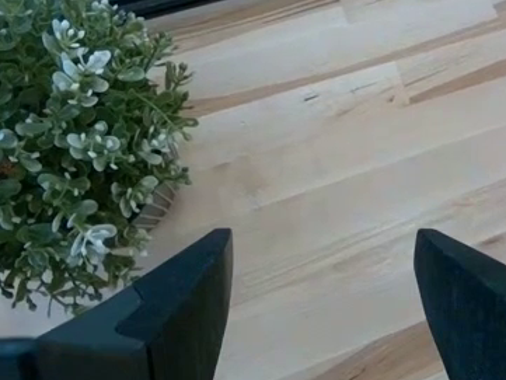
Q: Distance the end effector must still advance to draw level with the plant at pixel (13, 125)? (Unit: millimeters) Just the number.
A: 65
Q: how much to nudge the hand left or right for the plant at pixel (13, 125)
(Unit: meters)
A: 0.112 left
